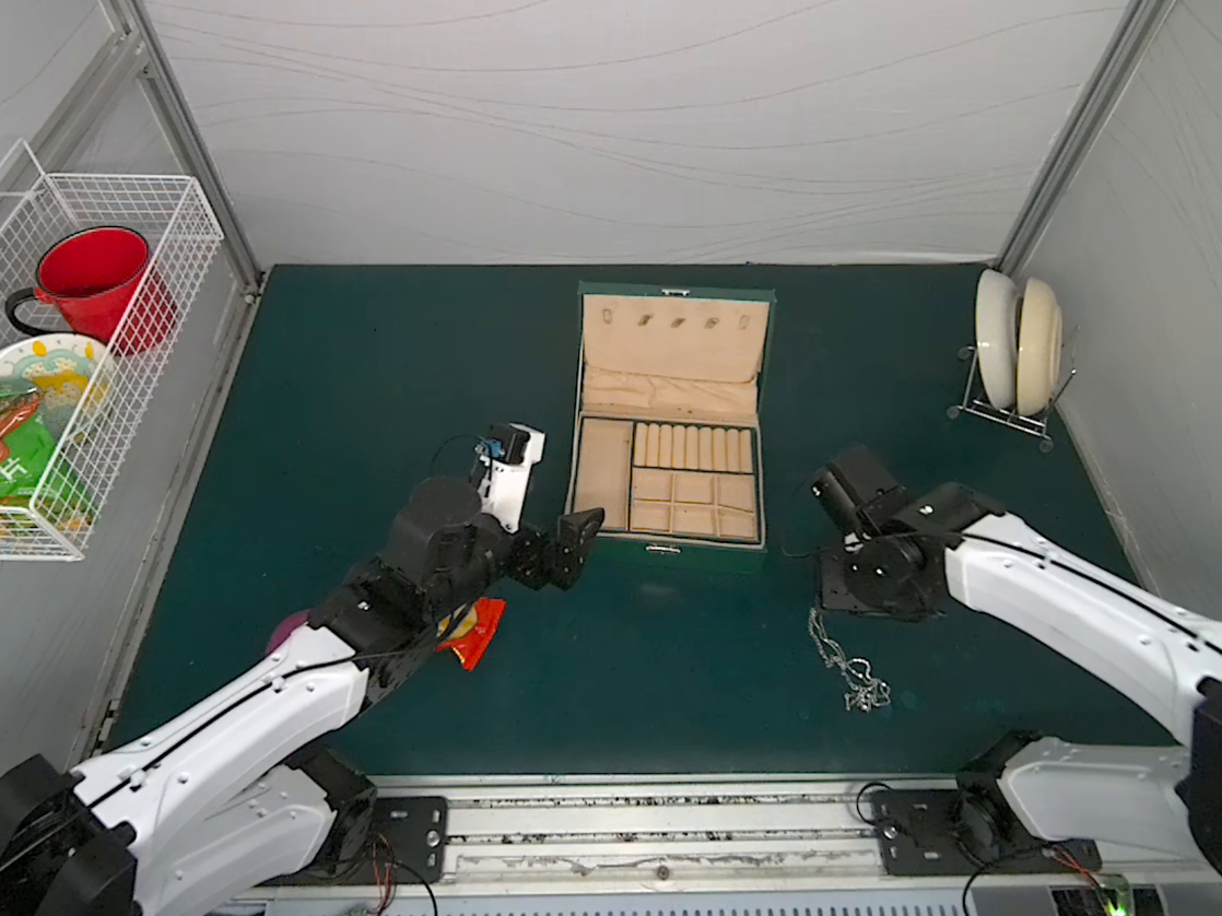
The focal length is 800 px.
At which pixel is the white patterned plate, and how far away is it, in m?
(69, 372), 0.685 m
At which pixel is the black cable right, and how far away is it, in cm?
(979, 902), 72.3 cm
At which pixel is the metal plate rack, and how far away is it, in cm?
(974, 403), 104.0 cm
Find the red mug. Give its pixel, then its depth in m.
(96, 281), 0.671 m
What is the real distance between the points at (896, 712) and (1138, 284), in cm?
59.3
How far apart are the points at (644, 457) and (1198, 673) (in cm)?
59.1
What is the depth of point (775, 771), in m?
0.800
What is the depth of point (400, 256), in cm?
124.7
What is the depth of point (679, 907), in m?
0.722
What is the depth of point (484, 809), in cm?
78.1
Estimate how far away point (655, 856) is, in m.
0.743
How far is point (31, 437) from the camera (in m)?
0.584
